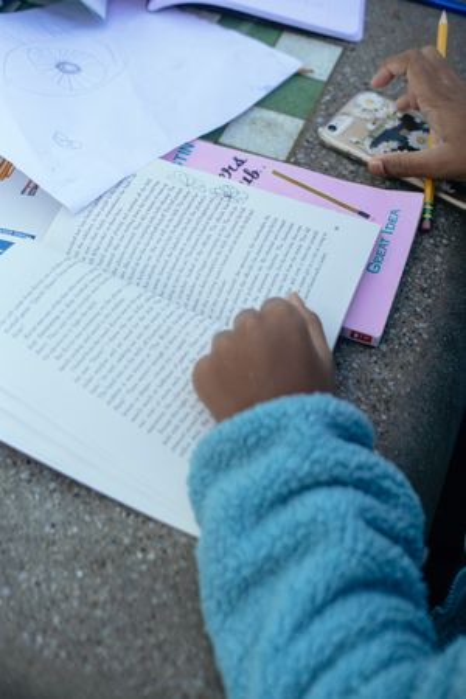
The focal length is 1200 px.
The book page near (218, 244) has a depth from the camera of 0.717 metres.
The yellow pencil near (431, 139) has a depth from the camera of 0.795 metres.
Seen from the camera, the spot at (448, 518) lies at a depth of 0.838 metres.
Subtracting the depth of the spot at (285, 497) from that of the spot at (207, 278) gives 0.105 metres.
